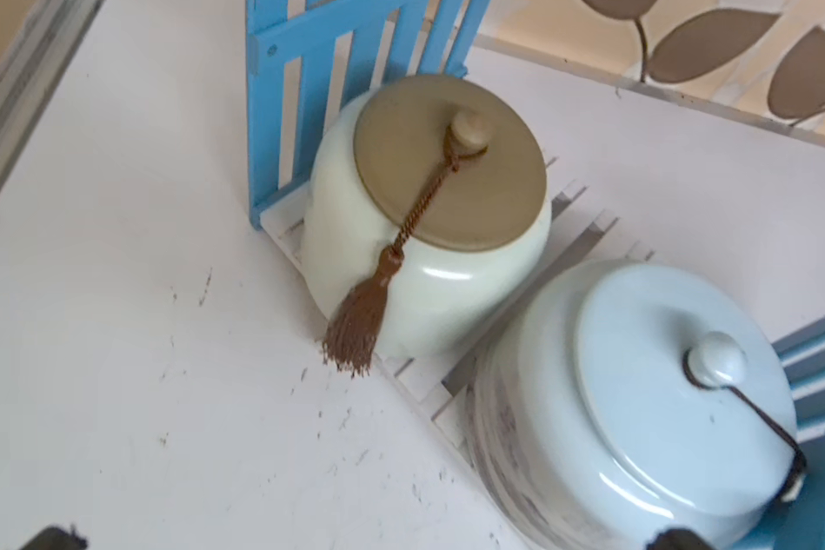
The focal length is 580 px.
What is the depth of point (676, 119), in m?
0.513
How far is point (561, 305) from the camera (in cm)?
26.0
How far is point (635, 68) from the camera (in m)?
0.544
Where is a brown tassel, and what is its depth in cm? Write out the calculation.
Position in the image: (356, 322)
Opposite edges: (338, 367), (472, 112)
Apparent span = sqrt((472 - 338)^2 + (367 - 112)^2) = 288 px
Actual span ≈ 14.6 cm
Distance = focal length * actual span / apparent span = 580 * 14.6 / 288 = 29.4 cm
